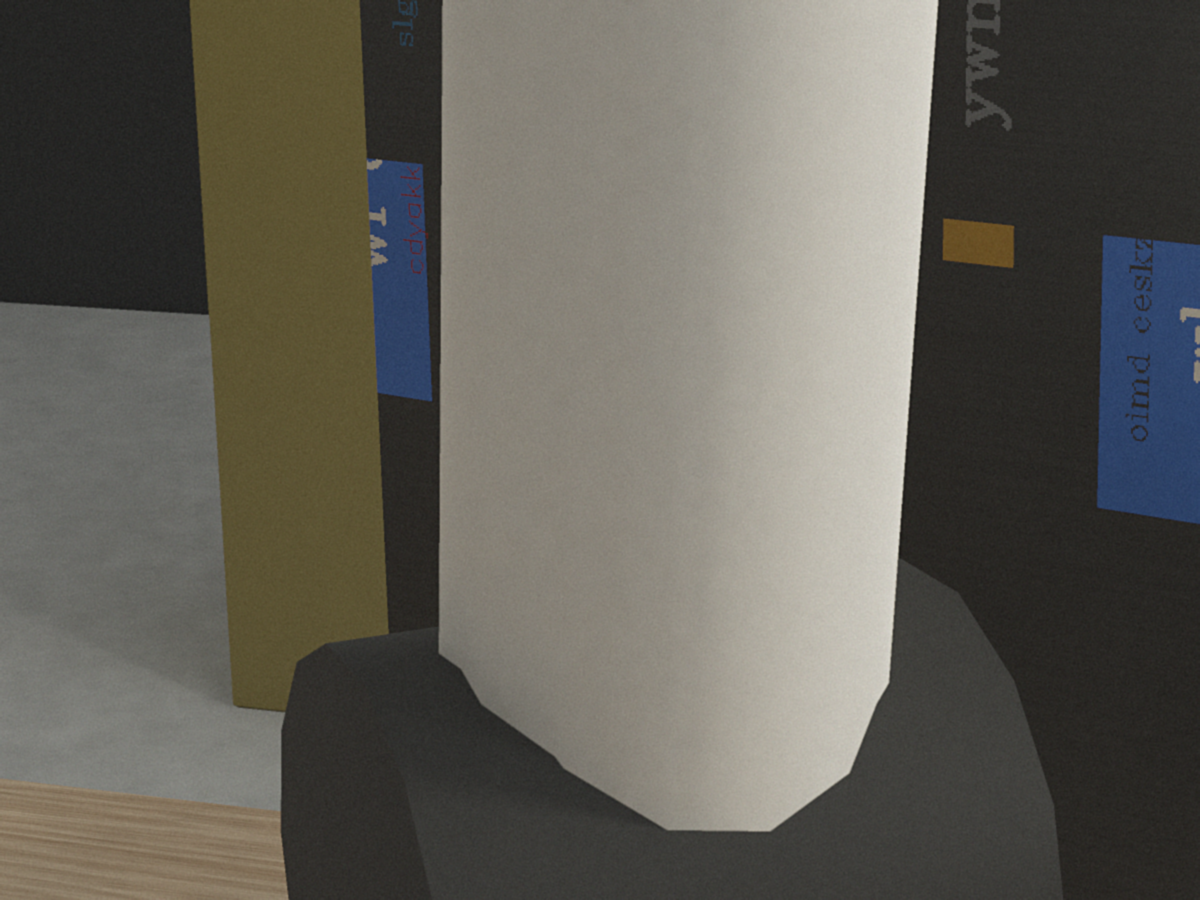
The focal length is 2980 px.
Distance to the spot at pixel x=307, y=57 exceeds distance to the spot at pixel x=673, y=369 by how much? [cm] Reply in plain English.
About 239.2cm.
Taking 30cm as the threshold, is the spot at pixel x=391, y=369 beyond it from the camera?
Yep.
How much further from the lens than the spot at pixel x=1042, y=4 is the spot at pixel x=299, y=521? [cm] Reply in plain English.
238.1cm.
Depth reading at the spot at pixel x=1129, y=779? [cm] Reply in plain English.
The spot at pixel x=1129, y=779 sits about 54.0cm away.
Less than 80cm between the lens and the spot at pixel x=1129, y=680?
Yep.
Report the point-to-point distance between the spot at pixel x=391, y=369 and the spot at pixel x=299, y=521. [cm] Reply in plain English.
About 229.2cm apart.
